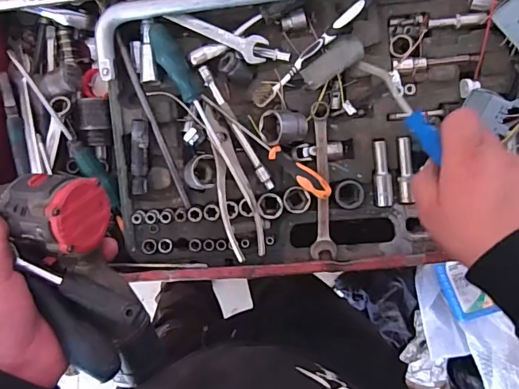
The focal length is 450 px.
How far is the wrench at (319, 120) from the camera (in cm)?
53.8
